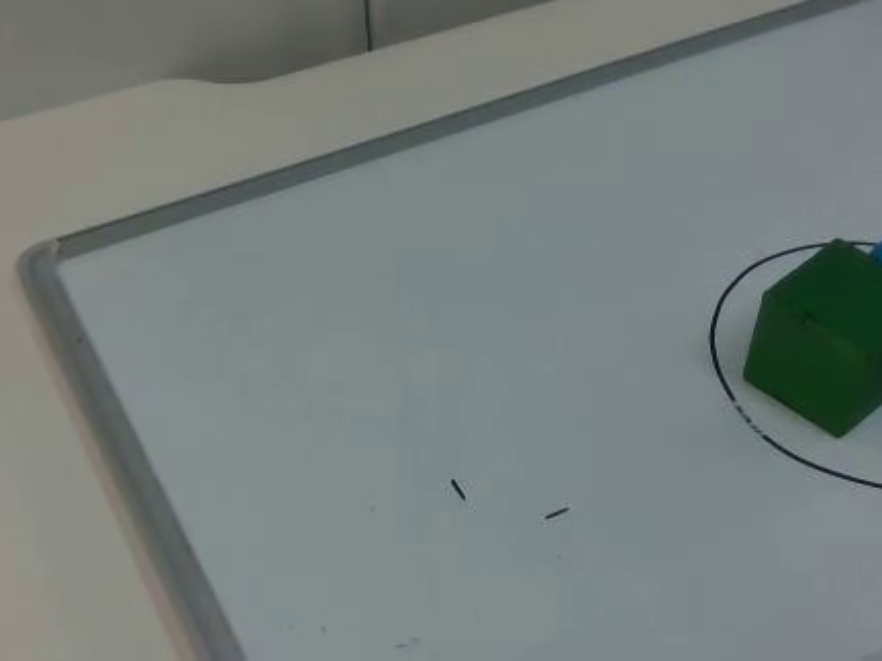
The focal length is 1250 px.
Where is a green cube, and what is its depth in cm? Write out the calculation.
Position in the image: (846, 321)
Edge pixels: (796, 411), (877, 261)
Size in pixels = √((877 - 796)² + (411 - 261)²) = 170 px
Actual size ≈ 6.7 cm
Depth = focal length × actual size / size in pixels = 1250 × 6.7 / 170 = 49.3 cm
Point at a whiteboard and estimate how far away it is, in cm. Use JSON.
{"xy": [360, 362], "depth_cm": 55.9}
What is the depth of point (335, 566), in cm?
48.3
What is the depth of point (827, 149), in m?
0.646
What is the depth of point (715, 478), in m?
0.504
